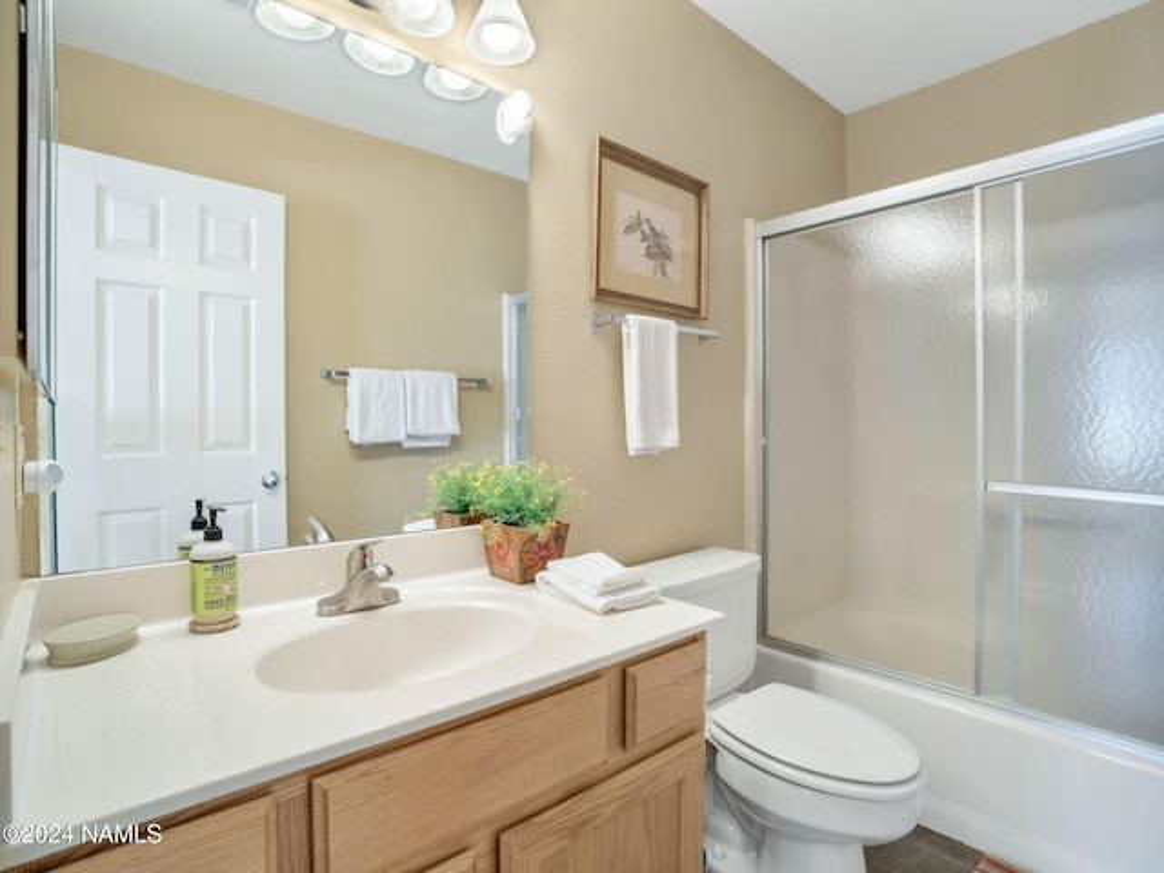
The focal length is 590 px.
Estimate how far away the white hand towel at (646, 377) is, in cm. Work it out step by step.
Opposite edges: (649, 316), (651, 454)
Real span ~ 37.6 cm
Span in the image = sqrt((651 - 649)**2 + (454 - 316)**2) = 138 px
Depth = focal length * real span / span in the image = 590 * 37.6 / 138 = 160.8 cm
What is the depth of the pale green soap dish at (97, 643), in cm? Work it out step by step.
Opposite edges: (44, 644), (140, 622)
Real span ~ 13.7 cm
Span in the image = sqrt((140 - 44)**2 + (644 - 622)**2) = 98 px
Depth = focal length * real span / span in the image = 590 * 13.7 / 98 = 82.5 cm
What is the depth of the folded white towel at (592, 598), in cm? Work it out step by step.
Opposite edges: (535, 582), (660, 598)
Real span ~ 23.0 cm
Span in the image = sqrt((660 - 535)**2 + (598 - 582)**2) = 126 px
Depth = focal length * real span / span in the image = 590 * 23.0 / 126 = 107.7 cm
